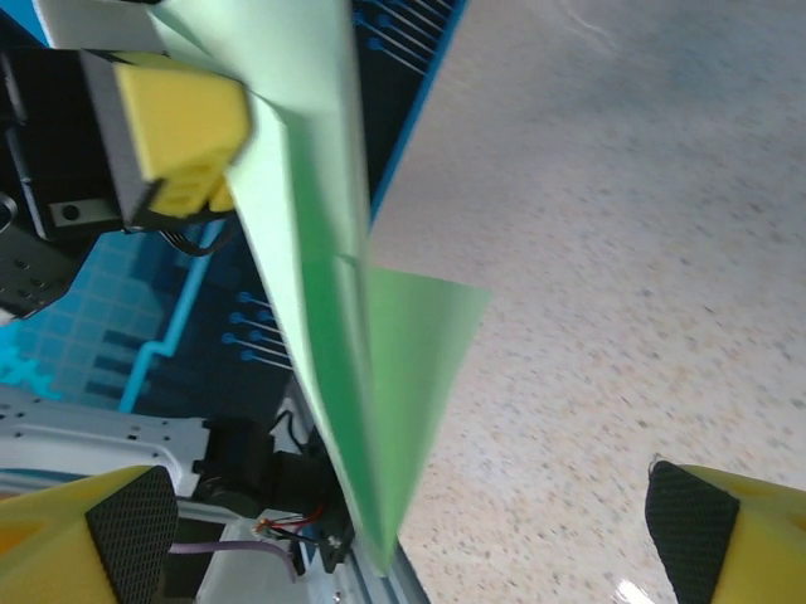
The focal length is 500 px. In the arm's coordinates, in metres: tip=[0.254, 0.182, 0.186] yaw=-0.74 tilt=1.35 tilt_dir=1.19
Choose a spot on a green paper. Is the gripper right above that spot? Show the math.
Green paper: at (354, 361)
Where the gripper would land: right of the image
Error right in the image ≈ -0.030 m
Error up in the image ≈ 0.047 m
Image right, in the arm's axes = (cos(yaw), sin(yaw)) = (cos(-0.74), sin(-0.74)) = (0.738, -0.674)
Image up, in the arm's axes = (-sin(yaw), cos(yaw)) = (0.674, 0.738)
Move = error right * image right + error up * image up = -0.030 * (0.738, -0.674) + 0.047 * (0.674, 0.738) = (0.010, 0.055) m
Target = tip + move = (0.254, 0.182) + (0.010, 0.055) = (0.264, 0.237) m
Distance to move = sqrt(0.010^2 + 0.055^2) = 0.056 m
Lined up (within 0.02 m)? 0.056 >= 0.02, so no
